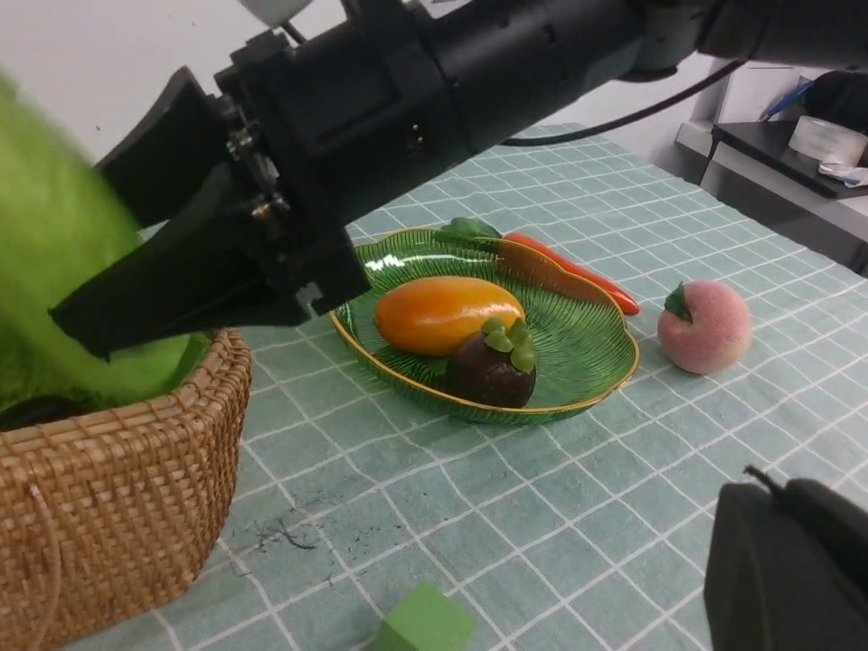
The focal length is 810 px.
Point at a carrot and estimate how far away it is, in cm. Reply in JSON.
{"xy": [630, 308], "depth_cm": 72.6}
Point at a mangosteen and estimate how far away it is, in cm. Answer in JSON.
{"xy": [494, 358], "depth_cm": 55.8}
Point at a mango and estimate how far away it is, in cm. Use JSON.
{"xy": [437, 308], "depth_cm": 58.8}
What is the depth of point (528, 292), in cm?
70.9
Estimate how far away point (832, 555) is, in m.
0.096
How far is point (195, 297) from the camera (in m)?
0.276
